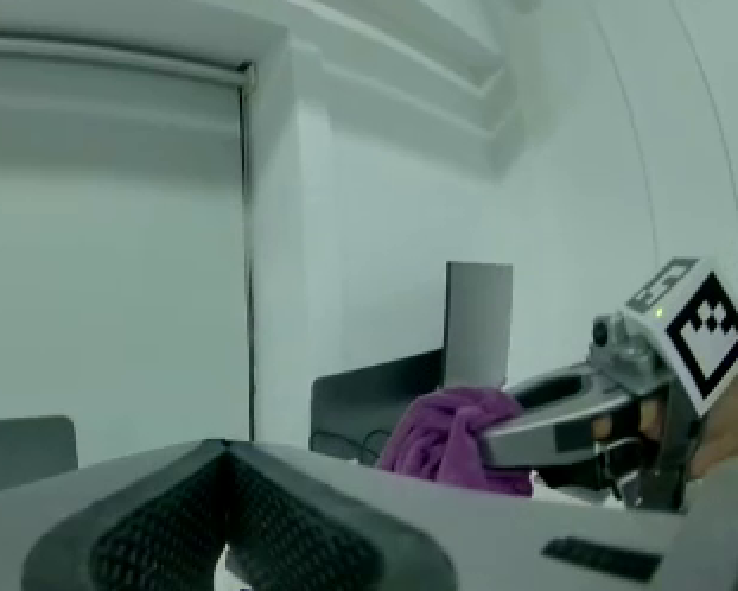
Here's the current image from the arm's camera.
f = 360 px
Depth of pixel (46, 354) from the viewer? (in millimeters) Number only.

520

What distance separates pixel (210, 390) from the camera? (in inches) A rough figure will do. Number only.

32

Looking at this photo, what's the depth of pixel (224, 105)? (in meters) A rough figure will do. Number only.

0.81

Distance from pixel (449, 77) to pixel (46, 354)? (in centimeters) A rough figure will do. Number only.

154

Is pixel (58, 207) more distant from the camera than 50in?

nope

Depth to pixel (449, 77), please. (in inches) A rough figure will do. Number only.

50

